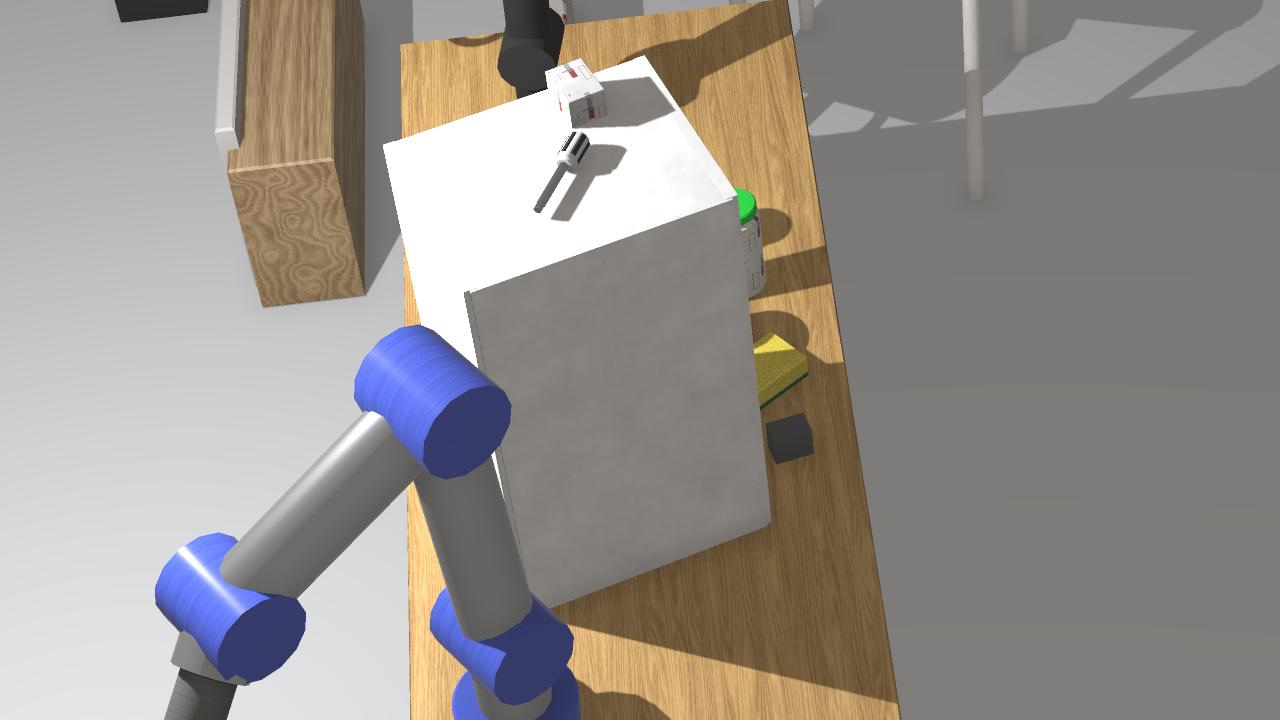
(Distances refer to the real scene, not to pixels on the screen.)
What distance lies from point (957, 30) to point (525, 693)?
7.629 ft

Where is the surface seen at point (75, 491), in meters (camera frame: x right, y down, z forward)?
(-0.882, 0.206, 4.715)

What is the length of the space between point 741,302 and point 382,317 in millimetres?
1727

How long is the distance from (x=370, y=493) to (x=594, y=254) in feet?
1.179

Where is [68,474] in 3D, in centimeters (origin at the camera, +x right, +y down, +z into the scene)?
(-89.9, 18.0, 474.2)

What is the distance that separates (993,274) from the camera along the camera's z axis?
484.8 cm

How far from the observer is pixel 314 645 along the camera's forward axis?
444.9 centimetres

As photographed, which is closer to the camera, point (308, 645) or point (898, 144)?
point (308, 645)

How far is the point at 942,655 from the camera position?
432.0 centimetres

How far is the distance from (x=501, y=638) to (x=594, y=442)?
257mm

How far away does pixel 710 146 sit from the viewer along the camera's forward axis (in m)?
4.016

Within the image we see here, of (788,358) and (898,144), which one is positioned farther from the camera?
(898,144)

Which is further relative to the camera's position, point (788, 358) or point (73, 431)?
point (73, 431)

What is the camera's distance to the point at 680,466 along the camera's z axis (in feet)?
11.195

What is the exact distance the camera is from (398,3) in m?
5.487

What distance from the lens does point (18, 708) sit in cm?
442.1

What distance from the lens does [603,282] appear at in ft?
10.413
